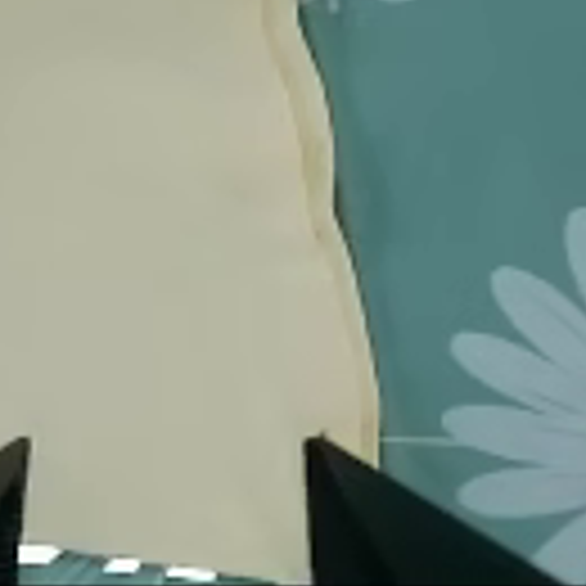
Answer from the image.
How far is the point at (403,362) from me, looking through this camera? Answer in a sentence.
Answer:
The distance between the camera and the point at (403,362) comes out to 26.7 cm.
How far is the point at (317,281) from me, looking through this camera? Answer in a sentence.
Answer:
The distance between the camera and the point at (317,281) comes out to 26.6 cm.
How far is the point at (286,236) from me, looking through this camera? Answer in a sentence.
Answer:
The distance between the camera and the point at (286,236) comes out to 26.4 cm.
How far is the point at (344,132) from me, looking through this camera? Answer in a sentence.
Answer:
The distance between the camera and the point at (344,132) comes out to 25.3 cm.
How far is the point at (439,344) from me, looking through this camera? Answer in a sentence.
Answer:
The distance between the camera and the point at (439,344) comes out to 26.3 cm.
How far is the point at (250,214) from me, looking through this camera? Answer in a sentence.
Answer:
The distance between the camera and the point at (250,214) comes out to 26.5 cm.
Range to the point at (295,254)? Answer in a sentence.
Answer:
The range from the camera to the point at (295,254) is 26.5 cm.
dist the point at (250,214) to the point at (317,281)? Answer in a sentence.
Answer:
The Euclidean distance from the point at (250,214) to the point at (317,281) measures 2.4 cm.
